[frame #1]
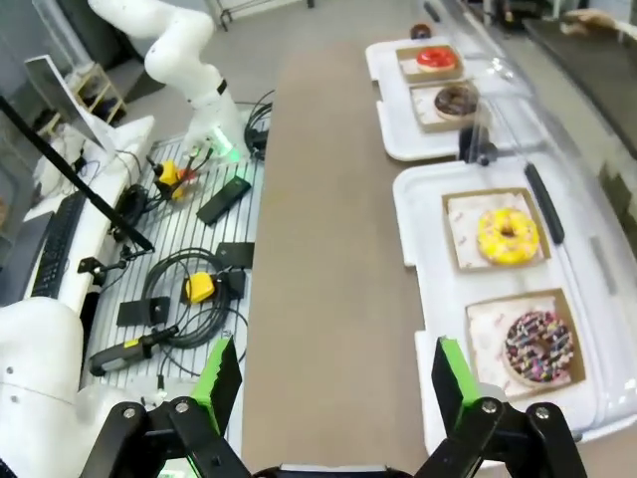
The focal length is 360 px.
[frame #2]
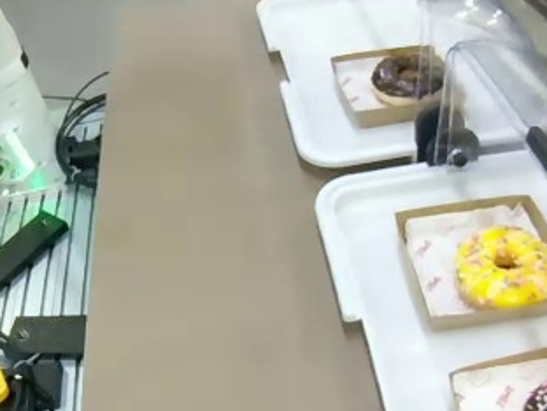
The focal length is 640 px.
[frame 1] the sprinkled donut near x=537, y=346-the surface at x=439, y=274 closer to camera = The sprinkled donut near x=537, y=346.
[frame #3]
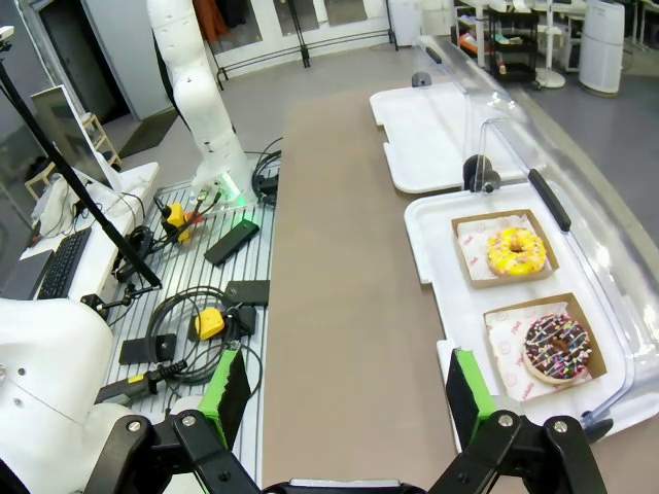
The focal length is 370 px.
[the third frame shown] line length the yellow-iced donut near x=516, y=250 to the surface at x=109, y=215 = 108.2 cm.
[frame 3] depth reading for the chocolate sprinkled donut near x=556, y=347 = 39.1 cm.
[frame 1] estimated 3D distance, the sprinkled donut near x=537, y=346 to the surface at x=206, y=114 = 89.9 cm.
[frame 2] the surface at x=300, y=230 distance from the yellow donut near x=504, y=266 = 21.1 cm.
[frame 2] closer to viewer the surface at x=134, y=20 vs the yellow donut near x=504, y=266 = The yellow donut near x=504, y=266.
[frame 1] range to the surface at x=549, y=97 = 180.5 cm.
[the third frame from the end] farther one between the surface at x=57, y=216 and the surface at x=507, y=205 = The surface at x=57, y=216.
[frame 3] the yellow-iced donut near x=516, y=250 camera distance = 51.4 cm.
